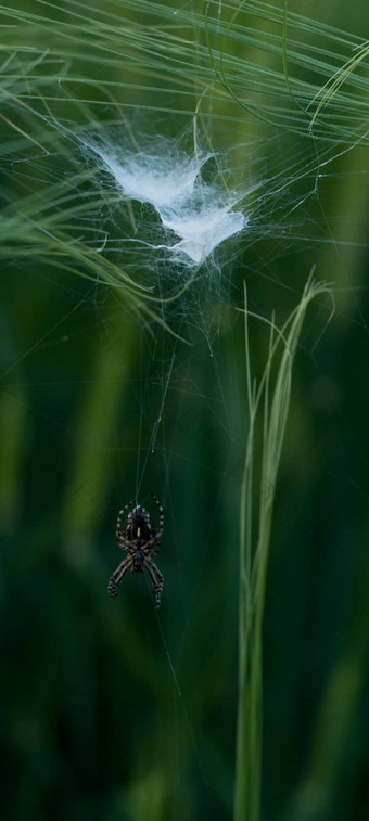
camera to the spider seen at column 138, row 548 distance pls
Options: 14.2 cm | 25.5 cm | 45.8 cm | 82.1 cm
25.5 cm
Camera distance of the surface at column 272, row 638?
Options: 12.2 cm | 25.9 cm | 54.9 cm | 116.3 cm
25.9 cm
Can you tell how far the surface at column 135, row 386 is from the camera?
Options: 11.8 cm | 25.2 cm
25.2 cm
